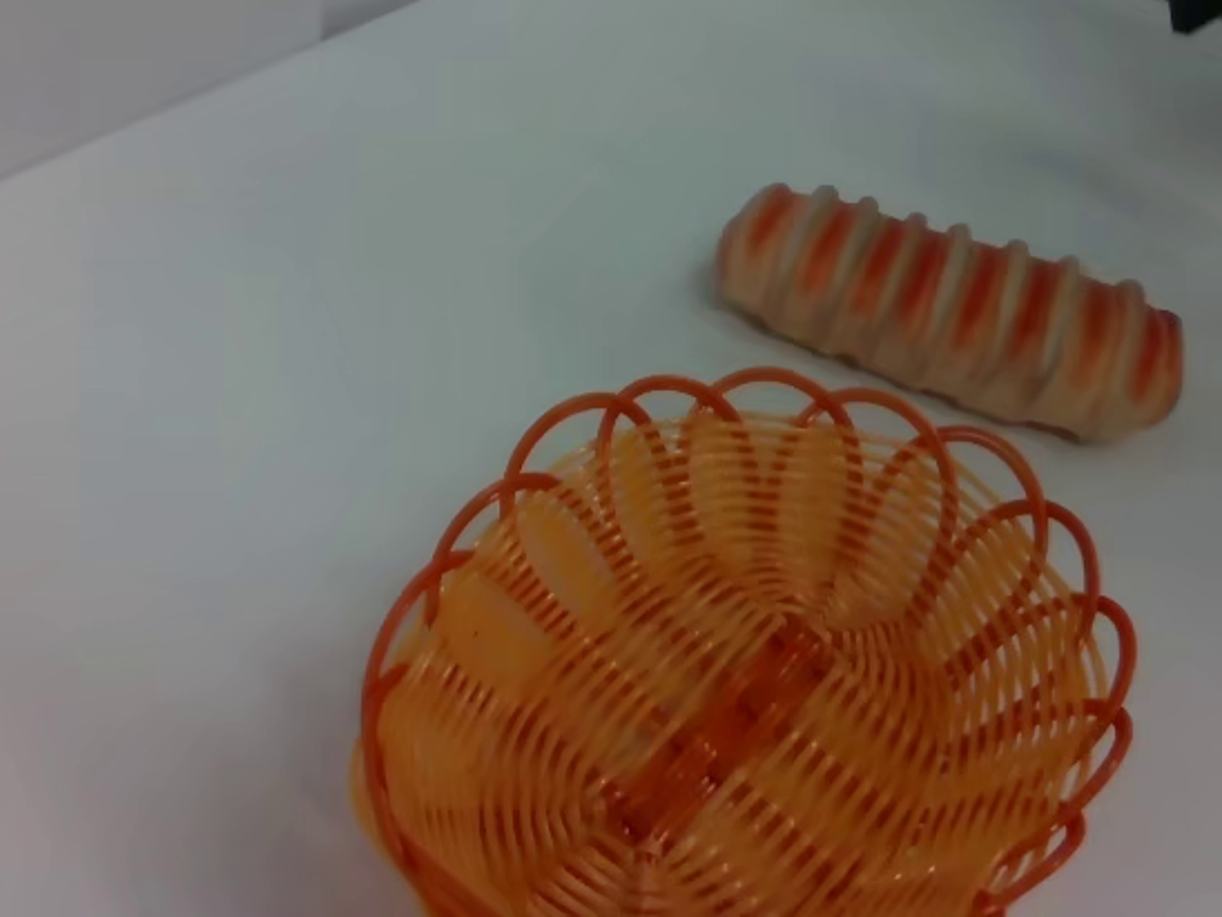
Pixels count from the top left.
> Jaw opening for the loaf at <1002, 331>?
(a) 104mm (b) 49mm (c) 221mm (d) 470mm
(b) 49mm
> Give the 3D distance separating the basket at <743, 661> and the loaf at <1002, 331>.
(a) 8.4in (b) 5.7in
(b) 5.7in
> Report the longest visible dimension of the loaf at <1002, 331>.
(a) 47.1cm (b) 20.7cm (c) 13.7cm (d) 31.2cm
(c) 13.7cm
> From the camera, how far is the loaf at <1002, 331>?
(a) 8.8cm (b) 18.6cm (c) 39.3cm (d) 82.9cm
(c) 39.3cm
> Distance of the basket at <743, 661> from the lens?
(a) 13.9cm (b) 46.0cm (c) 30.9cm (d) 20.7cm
(c) 30.9cm
